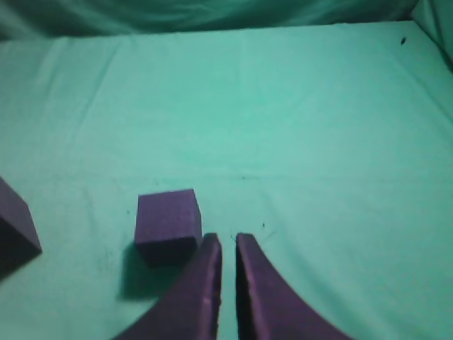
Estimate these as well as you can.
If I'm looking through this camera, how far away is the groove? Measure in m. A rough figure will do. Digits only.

0.33

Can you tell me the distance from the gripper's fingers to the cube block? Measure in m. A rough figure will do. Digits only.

0.21

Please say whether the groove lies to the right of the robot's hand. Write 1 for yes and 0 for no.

0

